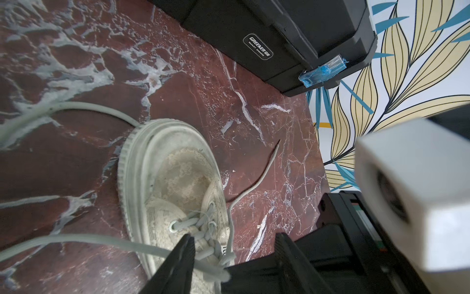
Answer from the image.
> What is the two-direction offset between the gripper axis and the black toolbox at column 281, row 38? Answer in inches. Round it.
3 in to the right and 4 in up
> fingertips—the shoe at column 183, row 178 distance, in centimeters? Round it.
9 cm
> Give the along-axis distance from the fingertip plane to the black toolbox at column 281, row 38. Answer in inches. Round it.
8 in
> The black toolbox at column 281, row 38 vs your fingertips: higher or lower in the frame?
higher
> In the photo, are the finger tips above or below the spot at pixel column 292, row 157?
below
